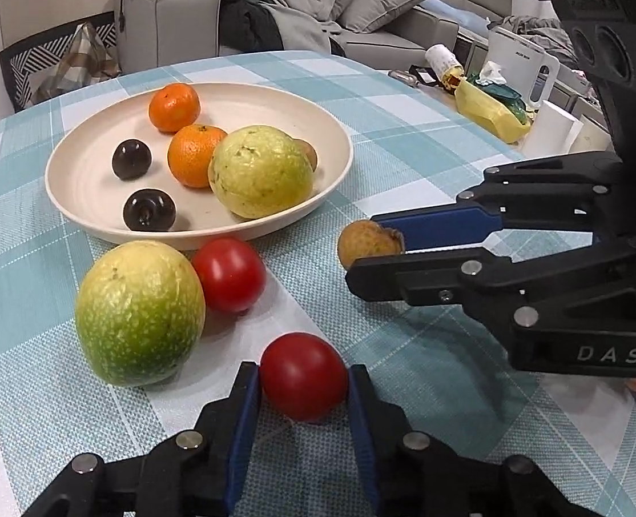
Question: Need depth of the cream plate seen at (84, 192) from the camera. Reply in plain English.
Answer: Depth: 7.1in.

Question: Let me know the depth of the green-yellow guava seen at (139, 312). Reply in plain English.
Answer: Looks like 3.7in.

Question: Which has the larger distance to the camera, the grey sofa seen at (377, 46) or the red tomato seen at (304, 384)? Reply in plain English.
Answer: The grey sofa, it's more distant.

Question: Camera distance of the yellow bag seen at (490, 107)? Reply in plain English.
Answer: 22.0in, roughly.

Question: Can you see whether the spot at (247, 324) or the spot at (214, 384) is farther from the camera? Reply in plain English.
Answer: The spot at (247, 324) is the farther one.

